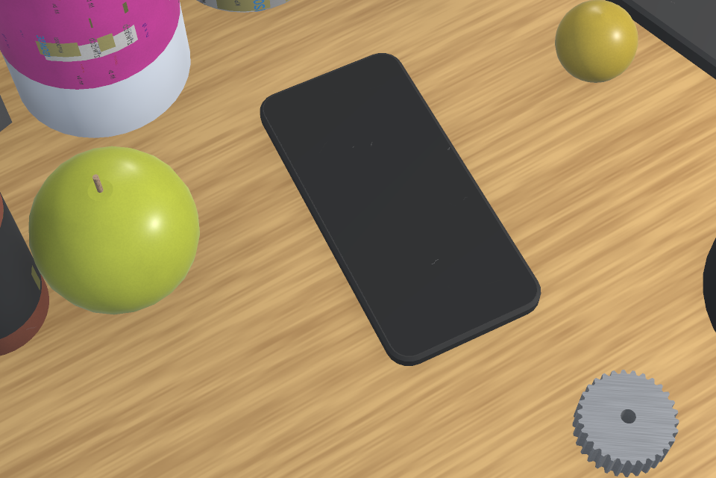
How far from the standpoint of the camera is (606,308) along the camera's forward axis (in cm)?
55.7

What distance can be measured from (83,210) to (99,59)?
0.269 feet

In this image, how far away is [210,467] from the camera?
0.522m

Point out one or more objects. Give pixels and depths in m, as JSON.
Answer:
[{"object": "phone", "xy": [399, 209], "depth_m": 0.573}]

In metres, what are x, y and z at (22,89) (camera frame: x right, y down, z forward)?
(-0.160, -0.071, 0.593)

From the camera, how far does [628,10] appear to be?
24.85 inches

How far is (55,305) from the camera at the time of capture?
560 mm

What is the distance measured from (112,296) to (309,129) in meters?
0.135

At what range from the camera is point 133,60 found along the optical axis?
0.564 m

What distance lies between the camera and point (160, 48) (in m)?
0.575

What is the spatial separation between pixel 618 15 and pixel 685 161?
3.02 inches

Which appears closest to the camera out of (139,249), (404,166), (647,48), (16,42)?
(139,249)

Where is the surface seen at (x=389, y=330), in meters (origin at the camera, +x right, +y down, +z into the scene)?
(0.014, 0.040, 0.543)

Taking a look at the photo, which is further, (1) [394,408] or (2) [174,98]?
(2) [174,98]

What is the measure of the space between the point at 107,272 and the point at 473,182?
0.177m

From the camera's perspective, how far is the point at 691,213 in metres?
0.580

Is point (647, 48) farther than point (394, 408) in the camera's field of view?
Yes

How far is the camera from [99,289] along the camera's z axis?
51.3cm
